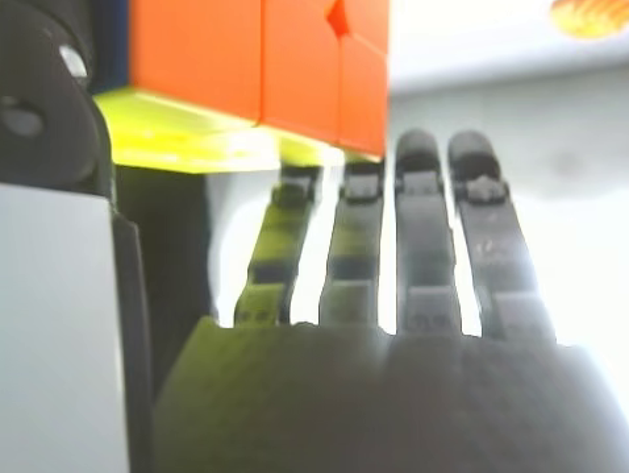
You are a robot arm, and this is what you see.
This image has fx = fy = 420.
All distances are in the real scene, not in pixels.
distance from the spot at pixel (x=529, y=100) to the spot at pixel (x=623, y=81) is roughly 0.058 m
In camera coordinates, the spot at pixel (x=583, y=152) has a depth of 0.287 m.
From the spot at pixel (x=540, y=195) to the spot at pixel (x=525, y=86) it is 0.082 m.
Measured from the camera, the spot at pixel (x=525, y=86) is 0.307 m away.
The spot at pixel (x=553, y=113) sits 0.297 m from the camera.
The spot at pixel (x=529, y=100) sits 0.306 m from the camera.
